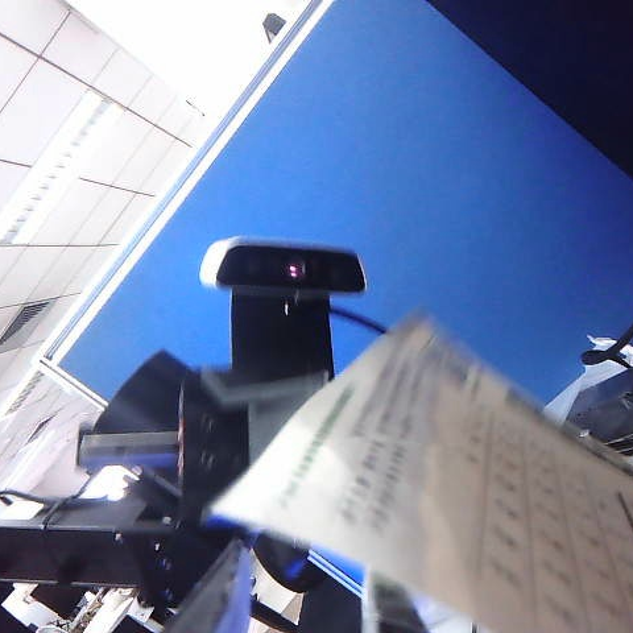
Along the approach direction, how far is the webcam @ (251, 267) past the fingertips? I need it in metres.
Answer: Looks like 0.180 metres.
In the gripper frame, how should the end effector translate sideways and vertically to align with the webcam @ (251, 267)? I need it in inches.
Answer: It's 1.8 inches to the left and 1.6 inches down in the gripper's frame.
